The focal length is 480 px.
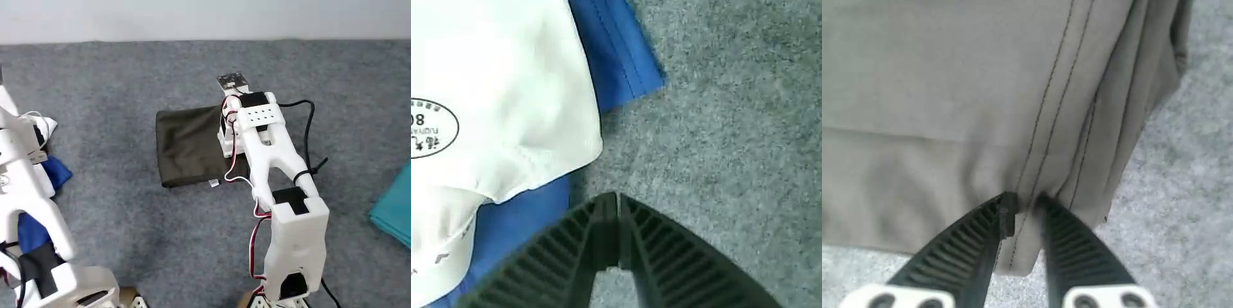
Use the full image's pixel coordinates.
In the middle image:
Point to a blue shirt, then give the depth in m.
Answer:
[616, 50], 0.230 m

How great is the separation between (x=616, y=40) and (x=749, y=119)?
0.257 feet

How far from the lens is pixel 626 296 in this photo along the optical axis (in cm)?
26.3

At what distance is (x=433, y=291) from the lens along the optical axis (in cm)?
19.8

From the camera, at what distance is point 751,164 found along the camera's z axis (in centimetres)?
24.6

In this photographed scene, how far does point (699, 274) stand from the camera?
98 mm

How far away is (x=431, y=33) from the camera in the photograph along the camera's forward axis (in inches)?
6.40

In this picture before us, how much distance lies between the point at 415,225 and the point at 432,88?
0.05m

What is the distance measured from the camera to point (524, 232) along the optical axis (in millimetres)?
220

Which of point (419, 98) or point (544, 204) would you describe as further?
point (544, 204)

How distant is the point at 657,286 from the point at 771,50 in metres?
0.17

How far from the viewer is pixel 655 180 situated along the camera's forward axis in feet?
0.82

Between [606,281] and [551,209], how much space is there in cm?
6.2

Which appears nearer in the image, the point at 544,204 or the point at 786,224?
the point at 544,204

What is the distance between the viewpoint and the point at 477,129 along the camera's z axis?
17.7 cm

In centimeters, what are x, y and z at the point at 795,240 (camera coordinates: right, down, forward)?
(9.5, 4.6, 25.3)

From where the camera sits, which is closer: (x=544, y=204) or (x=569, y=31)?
(x=569, y=31)

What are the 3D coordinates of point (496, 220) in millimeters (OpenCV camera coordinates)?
(-52, 29, 215)
